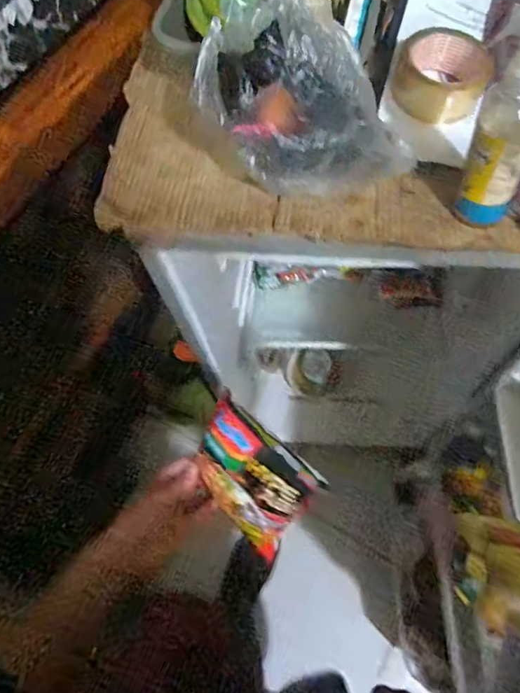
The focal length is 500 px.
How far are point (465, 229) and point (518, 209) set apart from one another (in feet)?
0.180

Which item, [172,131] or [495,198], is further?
[172,131]

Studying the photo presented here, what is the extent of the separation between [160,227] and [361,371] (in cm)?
87.1

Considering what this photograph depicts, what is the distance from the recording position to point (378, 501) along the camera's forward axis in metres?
1.228

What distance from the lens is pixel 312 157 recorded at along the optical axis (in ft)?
1.328

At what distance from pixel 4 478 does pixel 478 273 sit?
0.962 metres

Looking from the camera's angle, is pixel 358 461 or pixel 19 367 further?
pixel 358 461

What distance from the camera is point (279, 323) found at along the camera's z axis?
128.2 centimetres

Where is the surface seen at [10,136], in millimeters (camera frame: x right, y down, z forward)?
(-362, -311, 732)

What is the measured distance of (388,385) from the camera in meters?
1.219

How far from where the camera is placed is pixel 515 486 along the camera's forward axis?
20.53 inches

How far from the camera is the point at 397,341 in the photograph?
1167mm

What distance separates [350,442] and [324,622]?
0.398 metres

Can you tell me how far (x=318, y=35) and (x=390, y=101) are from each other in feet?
0.707

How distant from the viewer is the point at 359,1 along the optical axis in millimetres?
461

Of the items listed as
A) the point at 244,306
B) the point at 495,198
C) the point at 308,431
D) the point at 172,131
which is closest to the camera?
the point at 495,198

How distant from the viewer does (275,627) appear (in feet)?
4.150

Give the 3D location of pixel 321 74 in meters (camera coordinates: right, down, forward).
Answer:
(0.046, -0.204, 0.344)

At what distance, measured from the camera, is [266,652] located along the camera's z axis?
4.131 feet

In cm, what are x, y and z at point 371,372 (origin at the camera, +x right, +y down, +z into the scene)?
(28.5, 5.8, 124.0)

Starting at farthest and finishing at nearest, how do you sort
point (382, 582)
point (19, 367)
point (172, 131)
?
point (382, 582), point (19, 367), point (172, 131)

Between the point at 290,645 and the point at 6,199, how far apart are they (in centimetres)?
111.5

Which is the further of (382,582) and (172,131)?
(382,582)
